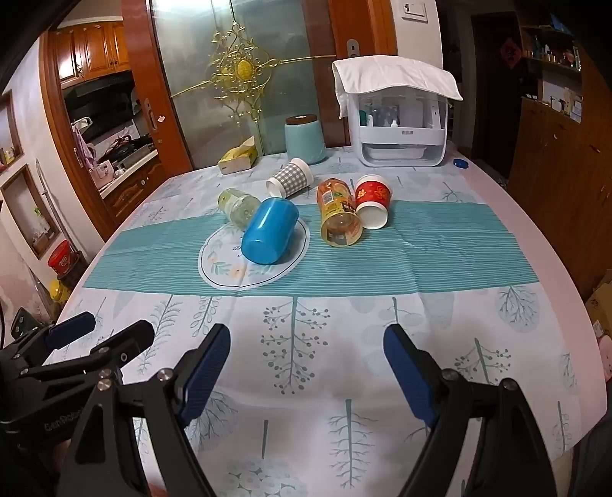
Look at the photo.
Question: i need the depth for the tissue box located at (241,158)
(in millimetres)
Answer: 641 millimetres

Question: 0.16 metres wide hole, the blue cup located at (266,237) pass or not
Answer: Yep

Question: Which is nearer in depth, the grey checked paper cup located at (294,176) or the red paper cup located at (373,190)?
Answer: The red paper cup

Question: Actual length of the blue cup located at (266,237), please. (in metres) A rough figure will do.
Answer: 0.11 metres

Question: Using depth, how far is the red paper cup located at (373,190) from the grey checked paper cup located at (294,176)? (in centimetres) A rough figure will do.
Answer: 18 centimetres

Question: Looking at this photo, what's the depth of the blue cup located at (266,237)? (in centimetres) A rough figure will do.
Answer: 33 centimetres

